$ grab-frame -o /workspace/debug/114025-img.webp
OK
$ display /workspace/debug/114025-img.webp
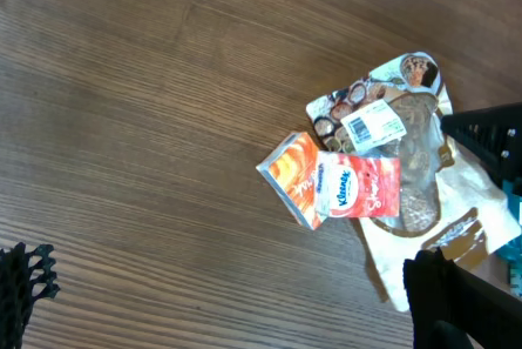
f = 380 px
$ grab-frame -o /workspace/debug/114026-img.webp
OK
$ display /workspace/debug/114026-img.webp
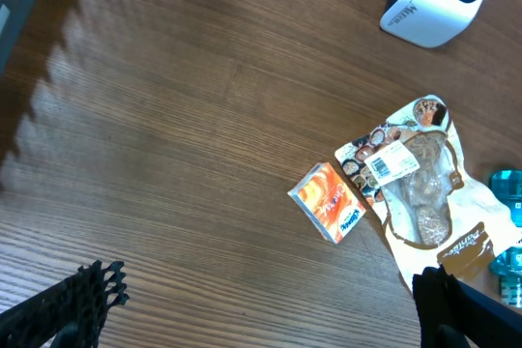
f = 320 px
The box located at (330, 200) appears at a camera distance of 327 mm.
